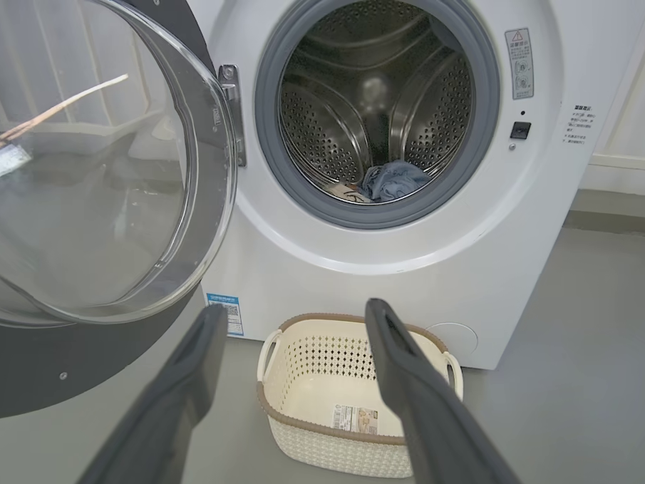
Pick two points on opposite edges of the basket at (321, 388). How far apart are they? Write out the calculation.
True size: about 23.8 cm
Edge pixels: (295, 317), (352, 473)
Size in the image = sqrt((352 - 295)^2 + (473 - 317)^2) = 166 px
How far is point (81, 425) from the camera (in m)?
0.554
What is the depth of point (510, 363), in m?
0.662
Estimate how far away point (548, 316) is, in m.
0.780
